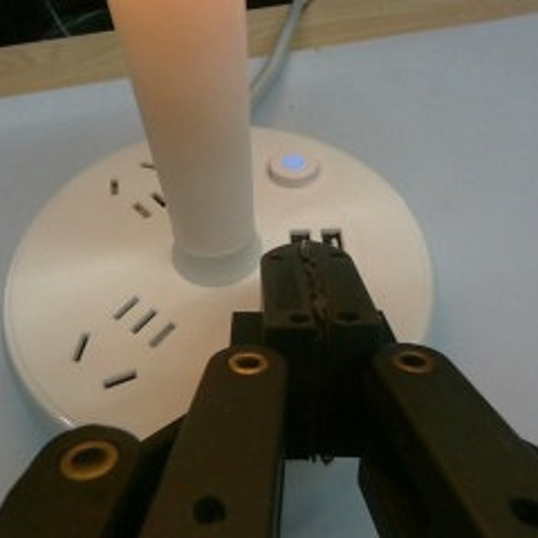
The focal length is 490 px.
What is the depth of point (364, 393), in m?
0.080
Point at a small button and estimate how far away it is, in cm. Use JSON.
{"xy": [292, 164], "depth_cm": 15.1}
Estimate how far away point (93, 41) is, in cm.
29.9
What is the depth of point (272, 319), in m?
0.080
